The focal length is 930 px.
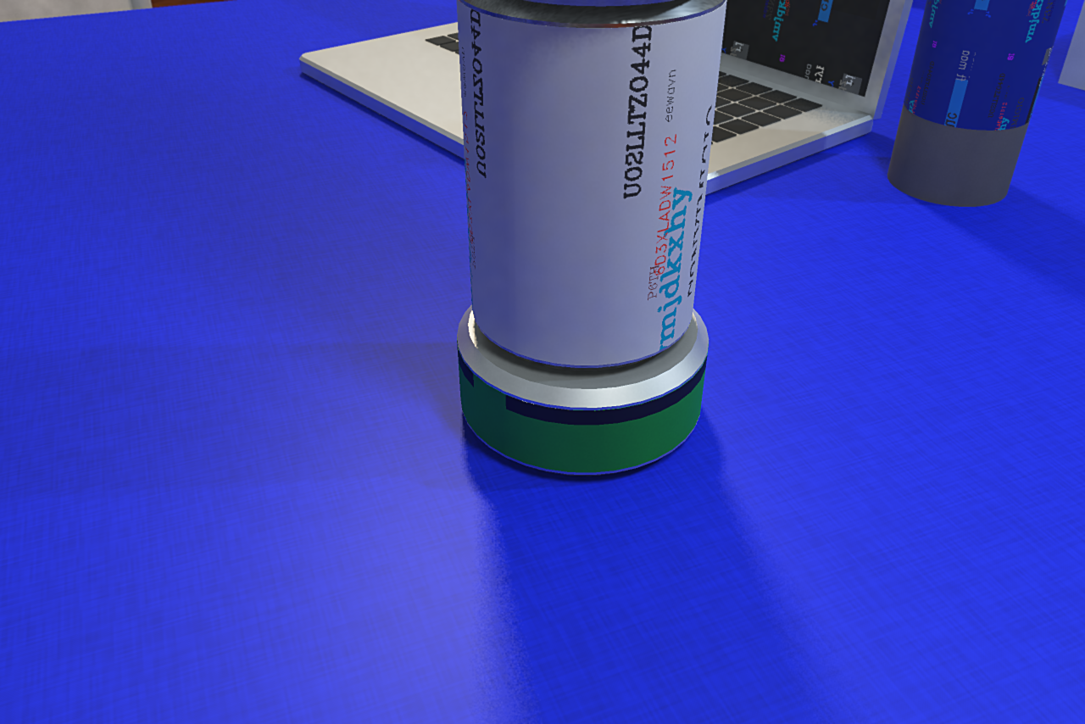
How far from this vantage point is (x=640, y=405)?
0.283 meters

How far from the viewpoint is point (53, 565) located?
0.881 ft

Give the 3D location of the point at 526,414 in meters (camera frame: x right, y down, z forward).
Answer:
(-0.005, 0.016, 0.286)

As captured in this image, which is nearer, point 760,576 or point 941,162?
point 760,576

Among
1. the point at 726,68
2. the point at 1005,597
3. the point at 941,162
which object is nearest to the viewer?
the point at 1005,597

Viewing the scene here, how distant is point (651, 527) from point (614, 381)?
4.6cm

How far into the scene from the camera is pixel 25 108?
0.583 metres

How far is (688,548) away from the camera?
10.81 inches

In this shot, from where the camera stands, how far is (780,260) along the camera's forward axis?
1.378ft

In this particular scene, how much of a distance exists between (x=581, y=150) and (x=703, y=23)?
1.73 inches

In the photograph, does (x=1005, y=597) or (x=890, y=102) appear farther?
(x=890, y=102)

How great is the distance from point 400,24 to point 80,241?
39.0 cm

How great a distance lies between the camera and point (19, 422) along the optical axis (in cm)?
32.3

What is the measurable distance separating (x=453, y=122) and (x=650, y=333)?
29.1cm

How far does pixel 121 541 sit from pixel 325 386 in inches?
3.57

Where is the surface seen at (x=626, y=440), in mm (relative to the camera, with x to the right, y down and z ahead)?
(26, 24, 289)

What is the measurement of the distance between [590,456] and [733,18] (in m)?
0.411

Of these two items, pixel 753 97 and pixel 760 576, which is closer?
pixel 760 576

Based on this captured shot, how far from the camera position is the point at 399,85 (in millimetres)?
583

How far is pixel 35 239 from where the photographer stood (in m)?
0.436

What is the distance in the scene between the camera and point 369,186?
48.6 centimetres

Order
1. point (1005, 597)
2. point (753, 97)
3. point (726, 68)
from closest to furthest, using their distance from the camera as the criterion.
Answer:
1. point (1005, 597)
2. point (753, 97)
3. point (726, 68)

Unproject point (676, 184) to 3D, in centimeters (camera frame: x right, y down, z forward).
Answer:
(3.7, -4.9, 25.8)
